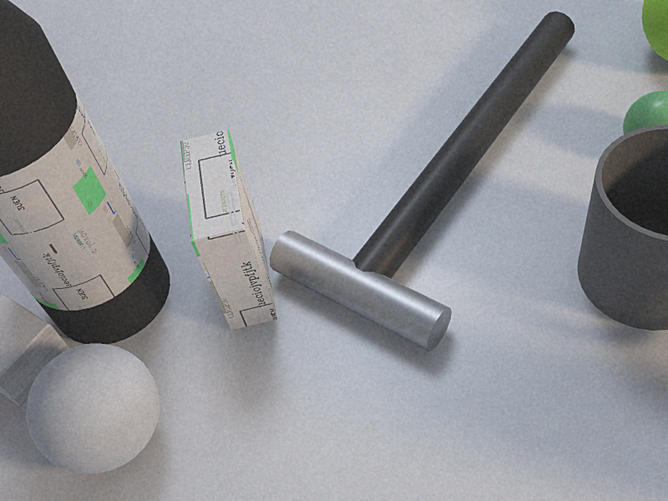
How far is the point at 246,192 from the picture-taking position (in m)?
0.47

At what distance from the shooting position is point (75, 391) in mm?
383

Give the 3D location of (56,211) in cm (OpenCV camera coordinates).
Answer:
(-13.5, -1.9, 38.4)

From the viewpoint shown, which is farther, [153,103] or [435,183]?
[153,103]

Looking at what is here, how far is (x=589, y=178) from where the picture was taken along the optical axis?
0.50m

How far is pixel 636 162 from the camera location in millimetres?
431

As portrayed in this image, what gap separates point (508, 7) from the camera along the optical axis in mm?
611

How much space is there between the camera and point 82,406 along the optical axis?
381 millimetres

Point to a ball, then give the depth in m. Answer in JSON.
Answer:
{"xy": [93, 408], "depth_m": 0.382}

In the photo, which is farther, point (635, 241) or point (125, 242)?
point (125, 242)

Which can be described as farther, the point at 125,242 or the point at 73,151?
the point at 125,242

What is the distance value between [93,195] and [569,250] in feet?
0.90

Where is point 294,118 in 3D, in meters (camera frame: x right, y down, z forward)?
(-0.029, -0.095, 0.570)

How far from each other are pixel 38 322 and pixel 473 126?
289 millimetres

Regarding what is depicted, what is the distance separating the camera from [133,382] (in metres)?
0.40

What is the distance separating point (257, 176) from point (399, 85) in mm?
127

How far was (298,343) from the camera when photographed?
18.06 inches

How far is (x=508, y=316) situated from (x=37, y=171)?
262 mm

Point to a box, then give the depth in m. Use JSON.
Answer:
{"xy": [226, 230], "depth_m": 0.401}

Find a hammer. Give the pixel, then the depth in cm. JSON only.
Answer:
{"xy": [422, 207], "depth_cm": 47.6}
